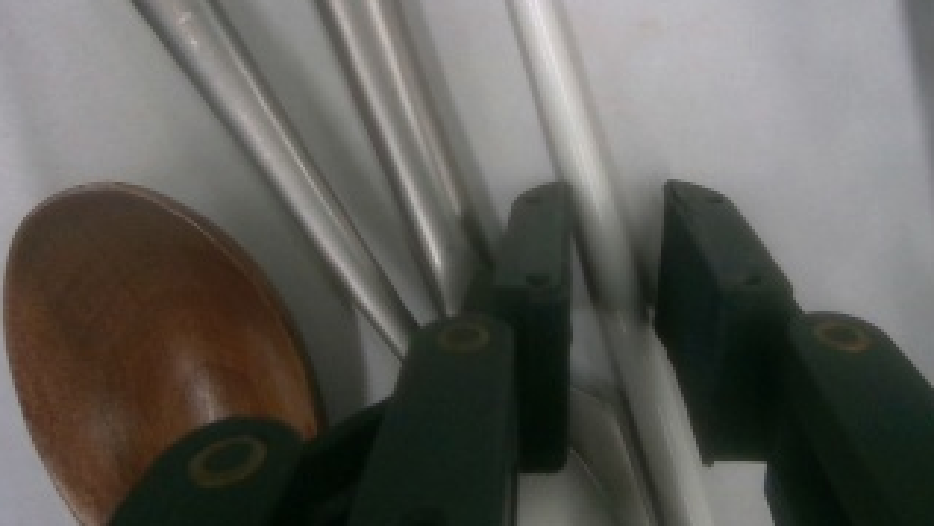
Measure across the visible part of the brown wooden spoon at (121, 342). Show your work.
Real size ≈ 3.8 cm
Edge pixels: (16, 390), (265, 278)
Apparent size = √((265 − 16)² + (390 − 278)²) = 273 px
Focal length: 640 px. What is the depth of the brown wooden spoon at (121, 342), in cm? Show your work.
Depth = focal length × real size ÷ apparent size = 640 × 3.8 ÷ 273 = 8.9 cm
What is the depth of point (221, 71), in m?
0.102
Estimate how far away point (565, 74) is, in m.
0.108
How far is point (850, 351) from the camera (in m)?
0.065
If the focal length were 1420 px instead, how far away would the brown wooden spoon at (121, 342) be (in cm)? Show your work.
Depth = focal length × real size ÷ apparent size = 1420 × 3.8 ÷ 273 = 19.8 cm
